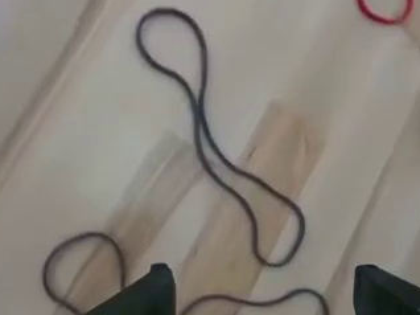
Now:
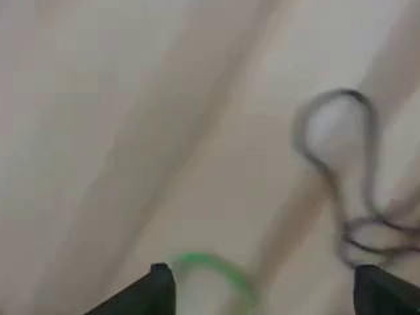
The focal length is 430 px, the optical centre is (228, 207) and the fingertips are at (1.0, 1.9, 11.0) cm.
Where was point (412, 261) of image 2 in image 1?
out of view
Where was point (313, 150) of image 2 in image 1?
[61, 293]
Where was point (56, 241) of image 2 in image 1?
out of view
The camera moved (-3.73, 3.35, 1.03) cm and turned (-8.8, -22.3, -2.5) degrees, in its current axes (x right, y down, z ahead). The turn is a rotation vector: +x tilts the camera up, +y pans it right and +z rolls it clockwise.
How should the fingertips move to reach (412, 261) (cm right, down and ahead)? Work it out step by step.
Match in image 1: out of view, so can't triangulate
Estimated depth ≈ 21.7 cm
Right of the camera = (x - centre x) * depth / focal length = (412 - 228) * 21.7 / 430 = 9.3 cm
Down from the camera = (y - centre y) * depth / focal length = (261 - 207) * 21.7 / 430 = 2.7 cm
Offset = (right, down, depth) - fingertips = (9.3, 2.7, 21.7) - (1.0, 1.9, 11.0) = (8.3, 0.8, 10.7) cm
Would closing now pinch that exact spot? no
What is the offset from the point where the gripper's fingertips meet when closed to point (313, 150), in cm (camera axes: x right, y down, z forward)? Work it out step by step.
Match in image 1: (61, 293)
Lens distortion: small
With the camera's turn undone = (61, 293) rotated by (8.8, 22.3, 2.5) degrees = (236, 218)
Parallax in x = 236 - 313 = -77 px
Pixels from centre = 236 - 228 = 8 px
Depth = (focal length * move right - pixels from centre * move ahead) / parallax = (430 * (-3.73) - 8 * 1.03) / (-77) = (-1603.9 - 8.24) / (-77) = -1612.14 / (-77) = 20.9 cm
Right of the camera = (x - centre x) * depth / focal length = (313 - 228) * 20.9 / 430 = 4.1 cm
Down from the camera = (y - centre y) * depth / focal length = (150 - 207) * 20.9 / 430 = -2.8 cm
Offset = (right, down, depth) - fingertips = (4.1, -2.8, 20.9) - (1.0, 1.9, 11.0) = (3.1, -4.7, 9.9) cm
Would closing now pinch that exact spot? no
